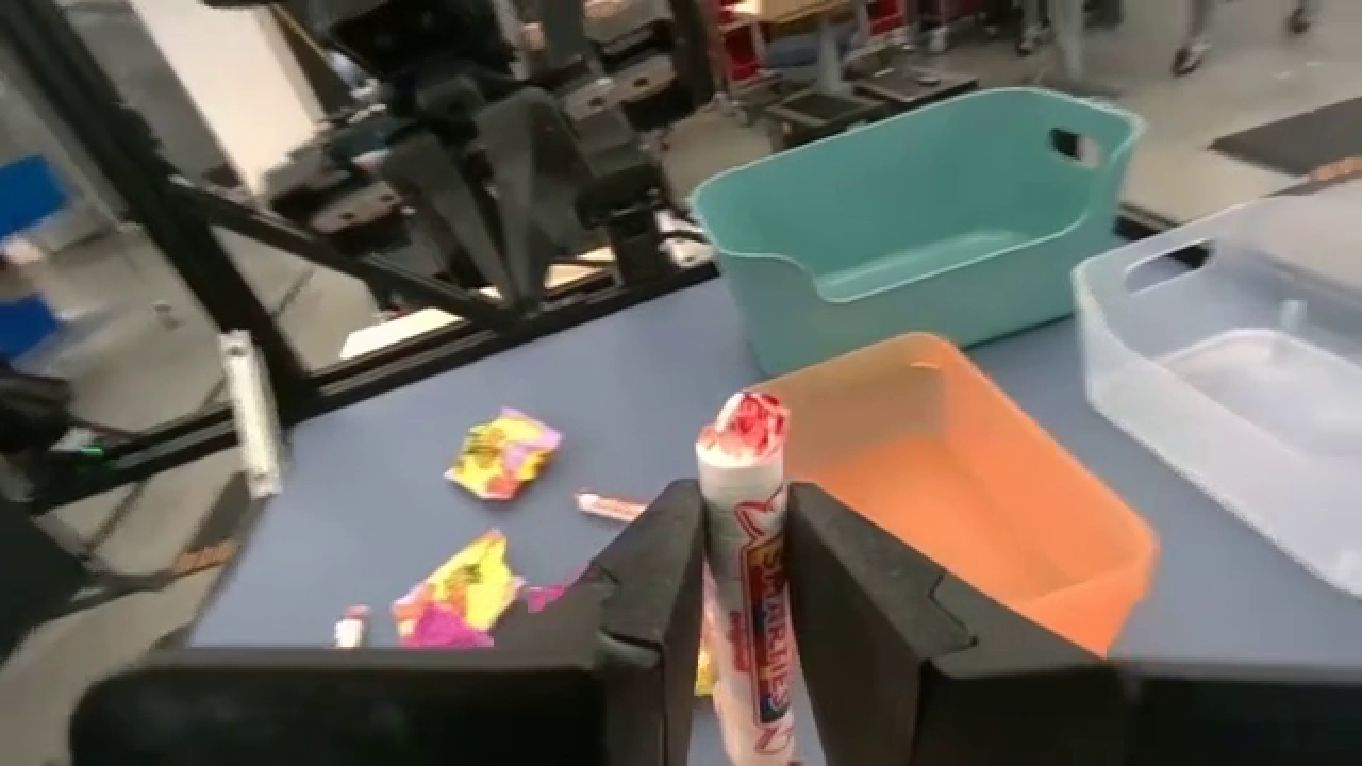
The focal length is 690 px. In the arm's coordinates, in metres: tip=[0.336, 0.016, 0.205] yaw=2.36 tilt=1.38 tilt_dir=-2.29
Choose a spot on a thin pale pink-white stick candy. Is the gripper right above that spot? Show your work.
Thin pale pink-white stick candy: at (743, 564)
Where the gripper would land: (752, 503)
Error right in the image ≈ -0.001 m
Error up in the image ≈ -0.013 m
Image right, in the arm's axes = (cos(yaw), sin(yaw)) = (cos(2.36), sin(2.36)) = (-0.710, 0.704)
Image up, in the arm's axes = (-sin(yaw), cos(yaw)) = (-0.704, -0.710)
Move = error right × image right + error up × image up = -0.001 × (-0.710, 0.704) + (-0.013) × (-0.704, -0.710) = (0.010, 0.009) m
New position = tip + move = (0.336, 0.016) + (0.010, 0.009) = (0.346, 0.025) m
Length of the move = √(0.010² + 0.009²) = 0.013 m
Lined up (within 0.02 m)? 0.013 < 0.02, so yes
